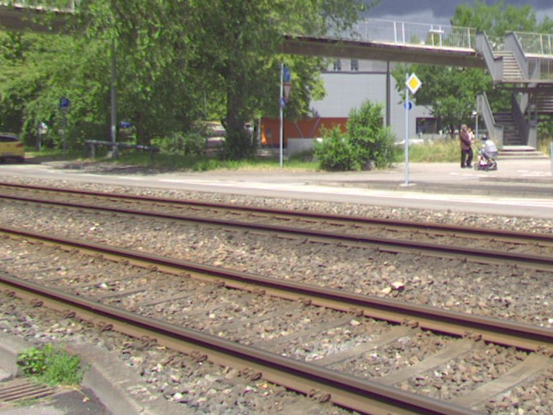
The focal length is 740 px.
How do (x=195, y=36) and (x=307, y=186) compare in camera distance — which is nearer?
(x=307, y=186)

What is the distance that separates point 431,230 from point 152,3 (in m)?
20.8

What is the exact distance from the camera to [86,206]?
17408mm

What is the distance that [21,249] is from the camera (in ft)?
36.9

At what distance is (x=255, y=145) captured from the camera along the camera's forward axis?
110ft

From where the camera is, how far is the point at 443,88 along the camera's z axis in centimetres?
6323

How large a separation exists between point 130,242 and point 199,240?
3.08ft

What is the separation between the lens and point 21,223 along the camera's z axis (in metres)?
13.9

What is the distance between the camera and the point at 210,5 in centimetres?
2954

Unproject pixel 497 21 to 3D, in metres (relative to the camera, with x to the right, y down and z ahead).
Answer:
(20.08, -16.46, 64.54)

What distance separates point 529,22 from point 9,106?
41481 millimetres

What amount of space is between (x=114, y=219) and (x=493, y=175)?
16373 mm

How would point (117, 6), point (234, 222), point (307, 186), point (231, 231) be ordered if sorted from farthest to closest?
1. point (117, 6)
2. point (307, 186)
3. point (234, 222)
4. point (231, 231)

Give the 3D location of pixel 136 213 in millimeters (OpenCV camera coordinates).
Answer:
(-2349, 68, 13680)

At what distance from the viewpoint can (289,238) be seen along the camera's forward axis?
1033 cm

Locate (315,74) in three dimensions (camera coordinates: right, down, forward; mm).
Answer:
(3043, -10022, 57735)

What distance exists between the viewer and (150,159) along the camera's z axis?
38121 millimetres

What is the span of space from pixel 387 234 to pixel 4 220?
7247 millimetres

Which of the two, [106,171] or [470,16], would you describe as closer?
[106,171]

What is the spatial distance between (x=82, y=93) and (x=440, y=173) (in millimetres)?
23131

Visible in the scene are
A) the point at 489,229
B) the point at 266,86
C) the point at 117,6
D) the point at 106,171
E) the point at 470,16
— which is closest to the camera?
the point at 489,229

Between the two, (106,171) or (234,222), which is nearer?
(234,222)

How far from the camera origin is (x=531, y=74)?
3356cm
